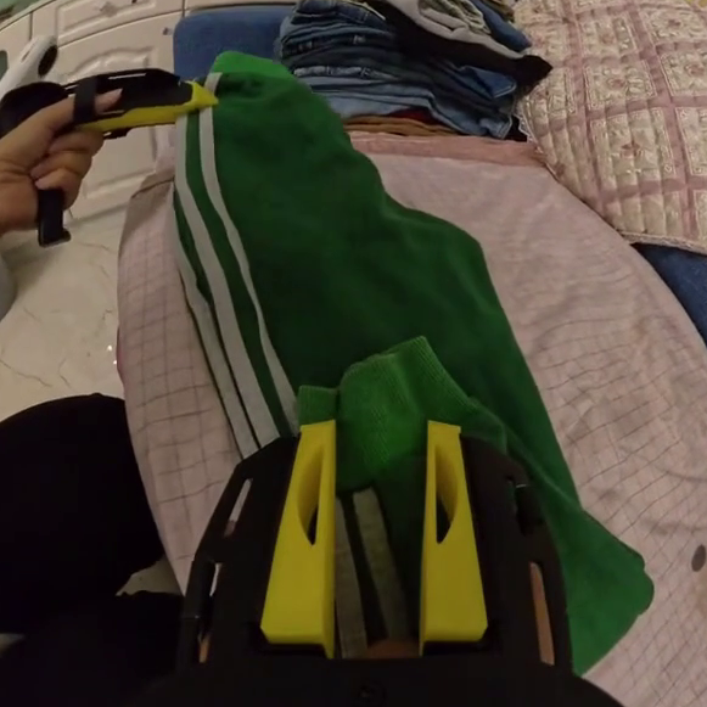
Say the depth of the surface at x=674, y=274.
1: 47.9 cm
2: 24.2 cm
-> 1
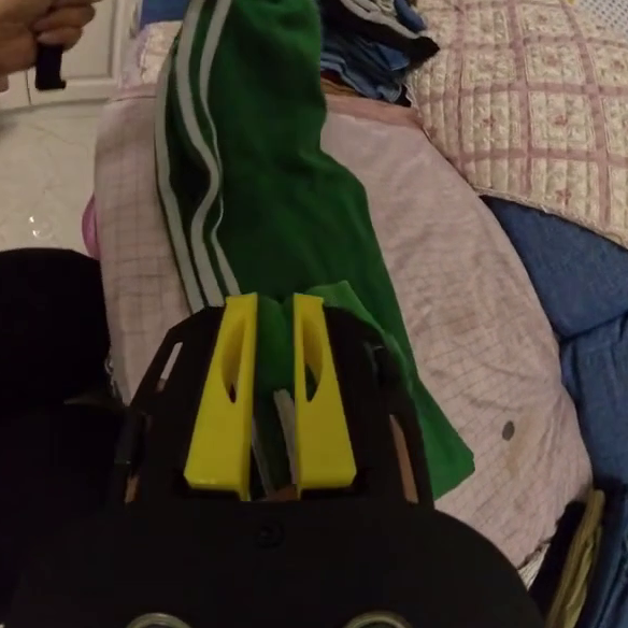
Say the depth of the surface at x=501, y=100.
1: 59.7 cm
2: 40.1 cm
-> 1
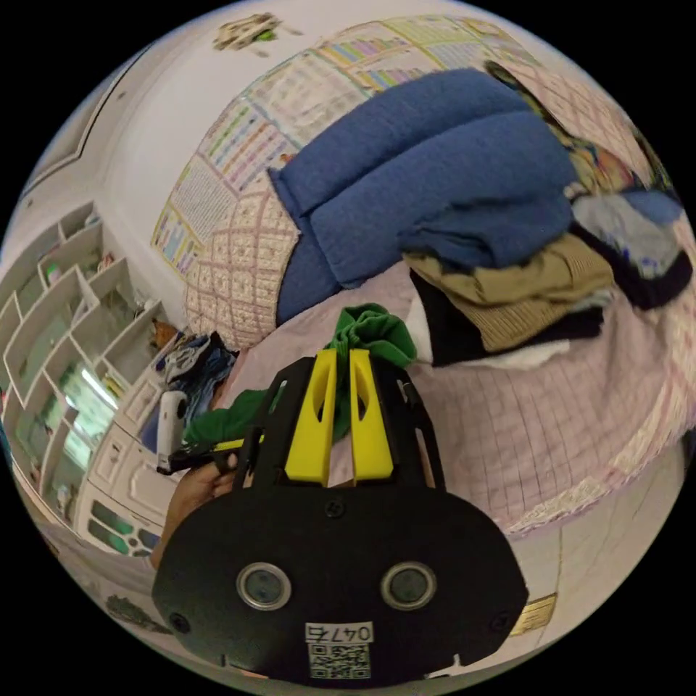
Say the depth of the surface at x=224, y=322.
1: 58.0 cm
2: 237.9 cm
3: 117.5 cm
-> 3
